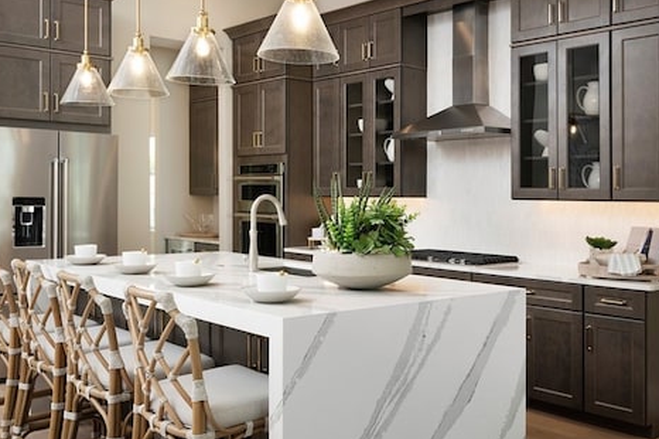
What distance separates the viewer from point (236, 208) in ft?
22.8

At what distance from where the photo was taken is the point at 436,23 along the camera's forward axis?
19.2 feet

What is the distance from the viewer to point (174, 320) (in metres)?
2.51

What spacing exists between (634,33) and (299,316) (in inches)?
112

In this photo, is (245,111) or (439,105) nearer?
(439,105)

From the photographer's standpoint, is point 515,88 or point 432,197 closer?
point 515,88

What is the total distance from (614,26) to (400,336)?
2585 millimetres

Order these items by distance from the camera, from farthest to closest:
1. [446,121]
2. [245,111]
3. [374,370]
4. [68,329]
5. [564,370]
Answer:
[245,111], [446,121], [564,370], [68,329], [374,370]

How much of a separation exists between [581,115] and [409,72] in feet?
5.27

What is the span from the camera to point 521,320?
10.2 ft

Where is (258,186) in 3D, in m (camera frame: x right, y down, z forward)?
(-0.62, -0.29, 6.78)

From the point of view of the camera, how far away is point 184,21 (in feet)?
23.1

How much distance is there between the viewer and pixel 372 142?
5.96m

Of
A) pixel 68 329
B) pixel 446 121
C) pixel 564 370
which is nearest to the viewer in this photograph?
pixel 68 329

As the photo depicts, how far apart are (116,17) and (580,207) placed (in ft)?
13.4

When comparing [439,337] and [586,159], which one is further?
[586,159]

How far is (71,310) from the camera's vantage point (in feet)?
10.4

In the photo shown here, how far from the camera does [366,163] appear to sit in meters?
6.01

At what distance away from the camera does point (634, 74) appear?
14.0 feet

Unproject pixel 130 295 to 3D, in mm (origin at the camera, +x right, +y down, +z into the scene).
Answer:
(-692, 263, 2756)

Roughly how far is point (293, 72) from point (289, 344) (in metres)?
4.39

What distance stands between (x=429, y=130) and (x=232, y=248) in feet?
7.98

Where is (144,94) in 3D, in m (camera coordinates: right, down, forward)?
(-0.95, -0.65, 4.06)
